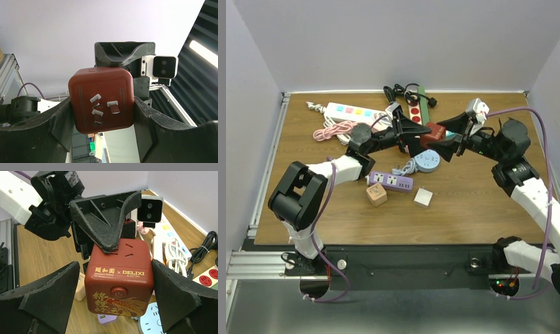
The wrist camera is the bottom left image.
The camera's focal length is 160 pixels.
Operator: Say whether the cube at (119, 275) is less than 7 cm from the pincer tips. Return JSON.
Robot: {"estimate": true}
